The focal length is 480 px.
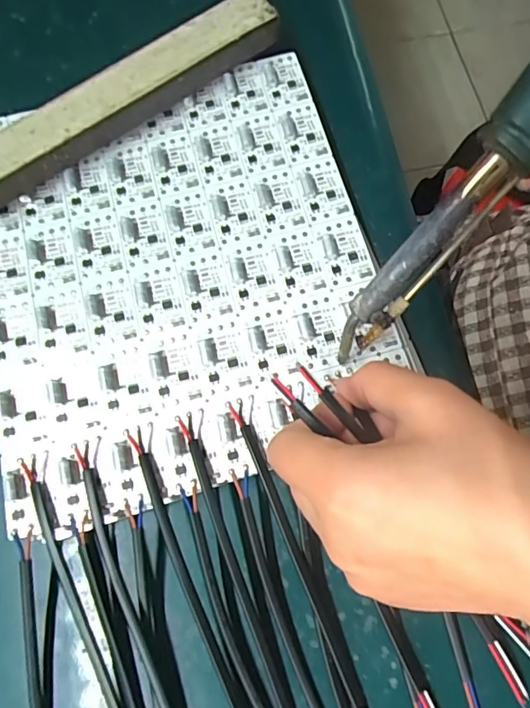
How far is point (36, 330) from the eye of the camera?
25.1 centimetres

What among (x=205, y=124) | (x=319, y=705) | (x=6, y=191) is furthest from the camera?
(x=205, y=124)

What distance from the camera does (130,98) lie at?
0.27m

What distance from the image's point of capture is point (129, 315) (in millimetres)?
253

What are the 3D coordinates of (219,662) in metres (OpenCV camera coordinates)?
(-0.020, 0.141, 0.215)

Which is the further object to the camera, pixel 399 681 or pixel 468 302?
pixel 468 302

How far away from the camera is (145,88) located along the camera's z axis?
10.52 inches

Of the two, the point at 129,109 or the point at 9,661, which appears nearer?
the point at 9,661

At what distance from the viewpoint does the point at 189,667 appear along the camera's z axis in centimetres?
21.8

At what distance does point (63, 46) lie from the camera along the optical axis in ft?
1.09

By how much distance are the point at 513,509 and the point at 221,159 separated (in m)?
0.23

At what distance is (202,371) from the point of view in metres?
0.24

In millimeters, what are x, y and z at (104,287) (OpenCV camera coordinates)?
(-86, -36, 259)

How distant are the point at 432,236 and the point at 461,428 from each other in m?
0.08

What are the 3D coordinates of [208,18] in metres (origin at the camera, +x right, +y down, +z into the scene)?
(-0.032, -0.192, 0.279)

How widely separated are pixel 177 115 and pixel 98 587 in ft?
0.86

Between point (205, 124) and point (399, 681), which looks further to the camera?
point (205, 124)

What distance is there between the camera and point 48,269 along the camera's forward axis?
0.26 meters

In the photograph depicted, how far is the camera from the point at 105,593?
0.22m

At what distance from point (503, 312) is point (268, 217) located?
14.9 centimetres

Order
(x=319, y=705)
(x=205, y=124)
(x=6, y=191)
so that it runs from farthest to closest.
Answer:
(x=205, y=124) → (x=6, y=191) → (x=319, y=705)

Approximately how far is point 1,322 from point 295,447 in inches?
6.84

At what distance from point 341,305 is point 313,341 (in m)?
0.03
